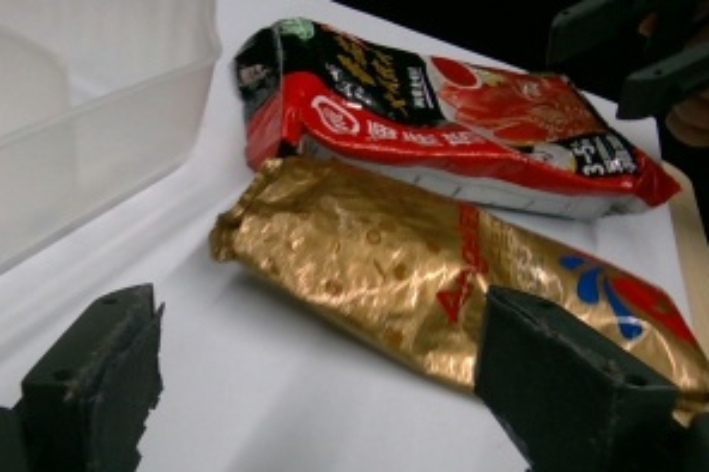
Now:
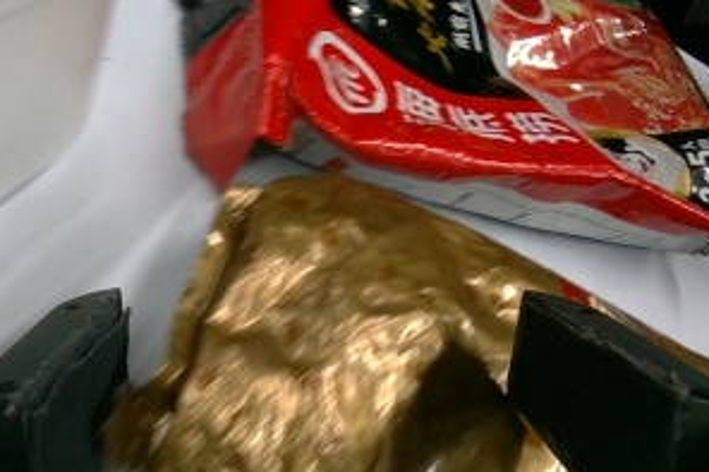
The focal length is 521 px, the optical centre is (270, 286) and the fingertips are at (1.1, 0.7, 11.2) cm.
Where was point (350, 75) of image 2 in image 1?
[337, 116]
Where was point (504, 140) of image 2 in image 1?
[437, 144]
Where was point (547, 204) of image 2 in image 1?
[471, 180]
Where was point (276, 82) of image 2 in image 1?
[290, 116]
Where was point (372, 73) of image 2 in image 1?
[351, 116]
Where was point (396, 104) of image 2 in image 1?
[366, 130]
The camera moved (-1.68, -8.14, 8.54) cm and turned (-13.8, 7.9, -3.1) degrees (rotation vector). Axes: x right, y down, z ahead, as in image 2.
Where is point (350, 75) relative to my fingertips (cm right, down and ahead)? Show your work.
Match in image 1: (337, 116)
Lens distortion: small
Corrected for the turn = (337, 116) rotated by (13.8, -7.9, 3.1) degrees = (282, -33)
Parallax in y = -33 - 75 = -108 px
Pixels from centre = -33 - 286 = -319 px
Depth = (focal length * move down - pixels from centre * move ahead) / parallax = (521 * (-8.14) - (-319) * 8.54) / (-108) = (-4240.94 - (-2724.26)) / (-108) = -1516.68 / (-108) = 14.0 cm
Right of the camera = (x - centre x) * depth / focal length = (350 - 270) * 14.0 / 521 = 2.1 cm
Down from the camera = (y - centre y) * depth / focal length = (75 - 286) * 14.0 / 521 = -5.7 cm
From the fingertips = (right, down, depth) - fingertips = (2.1, -5.7, 14.0) - (1.1, 0.7, 11.2) = (1.0, -6.4, 2.8) cm
Would the fingertips close on that exact spot? no
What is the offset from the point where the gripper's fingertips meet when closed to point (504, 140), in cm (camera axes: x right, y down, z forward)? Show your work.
Match in image 1: (437, 144)
Lens distortion: small
Corrected for the turn = (437, 144) rotated by (13.8, -7.9, 3.1) degrees = (384, 13)
Parallax in y = 13 - 140 = -127 px
Pixels from centre = 13 - 286 = -273 px
Depth = (focal length * move down - pixels from centre * move ahead) / parallax = (521 * (-8.14) - (-273) * 8.54) / (-127) = (-4240.94 - (-2331.42)) / (-127) = -1909.52 / (-127) = 15.0 cm
Right of the camera = (x - centre x) * depth / focal length = (504 - 270) * 15.0 / 521 = 6.7 cm
Down from the camera = (y - centre y) * depth / focal length = (140 - 286) * 15.0 / 521 = -4.2 cm
From the fingertips = (right, down, depth) - fingertips = (6.7, -4.2, 15.0) - (1.1, 0.7, 11.2) = (5.6, -4.9, 3.8) cm
Would the fingertips close on that exact spot? no
